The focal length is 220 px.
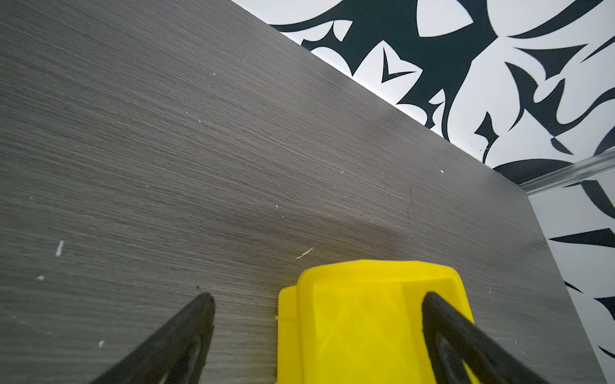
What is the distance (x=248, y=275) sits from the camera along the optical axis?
19.9 cm

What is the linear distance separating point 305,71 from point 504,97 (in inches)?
17.64

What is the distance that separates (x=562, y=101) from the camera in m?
0.466

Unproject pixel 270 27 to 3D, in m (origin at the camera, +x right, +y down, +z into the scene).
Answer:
(-0.072, -0.266, 0.385)

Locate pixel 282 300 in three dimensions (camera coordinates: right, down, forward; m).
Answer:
(-0.025, 0.094, 0.190)

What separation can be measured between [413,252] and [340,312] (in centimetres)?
15.7

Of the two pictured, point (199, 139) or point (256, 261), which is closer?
point (256, 261)

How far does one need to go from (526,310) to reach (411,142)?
0.364 meters

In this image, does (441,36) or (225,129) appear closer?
(225,129)

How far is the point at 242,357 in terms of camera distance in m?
0.172

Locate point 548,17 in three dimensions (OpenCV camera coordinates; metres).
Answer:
(0.400, -0.267, 0.360)

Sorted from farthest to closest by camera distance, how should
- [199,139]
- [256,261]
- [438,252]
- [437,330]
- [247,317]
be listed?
1. [438,252]
2. [199,139]
3. [256,261]
4. [247,317]
5. [437,330]

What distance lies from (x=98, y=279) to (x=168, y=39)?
25.9 centimetres

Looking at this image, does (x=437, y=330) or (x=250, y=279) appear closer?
(x=437, y=330)

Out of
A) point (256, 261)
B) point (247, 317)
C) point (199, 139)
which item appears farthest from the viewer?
point (199, 139)

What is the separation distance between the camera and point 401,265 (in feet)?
0.601

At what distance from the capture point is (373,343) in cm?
22.7

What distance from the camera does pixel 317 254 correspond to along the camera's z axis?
0.791ft

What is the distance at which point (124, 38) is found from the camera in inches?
9.36

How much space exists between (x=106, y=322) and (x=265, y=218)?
5.29 inches

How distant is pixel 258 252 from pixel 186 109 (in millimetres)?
167

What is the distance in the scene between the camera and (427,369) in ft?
0.772

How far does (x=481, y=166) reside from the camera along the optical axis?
0.606m
